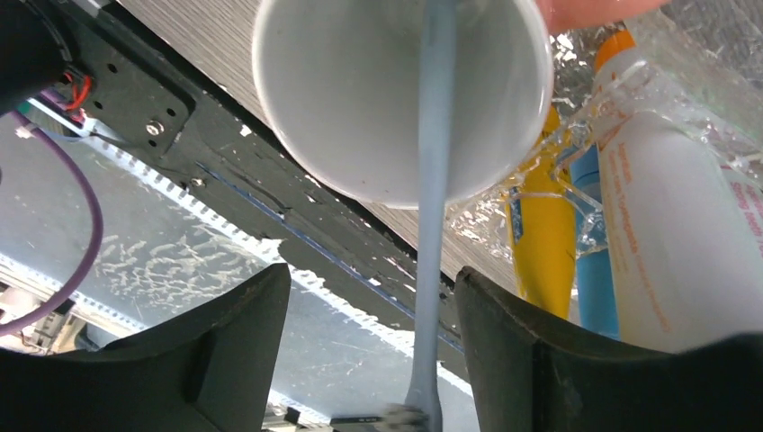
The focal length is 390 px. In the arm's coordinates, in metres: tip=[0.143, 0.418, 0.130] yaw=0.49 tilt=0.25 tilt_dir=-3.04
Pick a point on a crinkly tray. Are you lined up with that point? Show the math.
Crinkly tray: at (576, 54)
Spot straight below the gripper: (415, 116)
Error right in the picture ≈ 0.074 m
Error up in the picture ≈ 0.045 m
Picture right, in the arm's axes = (cos(yaw), sin(yaw)) = (cos(0.49), sin(0.49)) = (0.882, 0.471)
Picture up, in the arm's axes = (-sin(yaw), cos(yaw)) = (-0.471, 0.882)
Move = error right × picture right + error up × picture up = 0.074 × (0.882, 0.471) + 0.045 × (-0.471, 0.882) = (0.044, 0.075) m
New position = tip + move = (0.143, 0.418) + (0.044, 0.075) = (0.187, 0.493) m
Distance to move = √(0.044² + 0.075²) = 0.087 m
Lined up (within 0.02 m)? 0.087 ≥ 0.02, so no
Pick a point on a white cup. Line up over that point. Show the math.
White cup: at (360, 108)
Spot straight below the gripper: (415, 116)
Error right in the picture ≈ -0.011 m
Error up in the picture ≈ 0.048 m
Picture right, in the arm's axes = (cos(yaw), sin(yaw)) = (cos(0.49), sin(0.49)) = (0.882, 0.471)
Picture up, in the arm's axes = (-sin(yaw), cos(yaw)) = (-0.471, 0.882)
Move = error right × picture right + error up × picture up = -0.011 × (0.882, 0.471) + 0.048 × (-0.471, 0.882) = (-0.032, 0.037) m
New position = tip + move = (0.143, 0.418) + (-0.032, 0.037) = (0.111, 0.455) m
Distance to move = √((-0.032)² + 0.037²) = 0.049 m
Lined up already (within 0.02 m)? 0.049 ≥ 0.02, so no
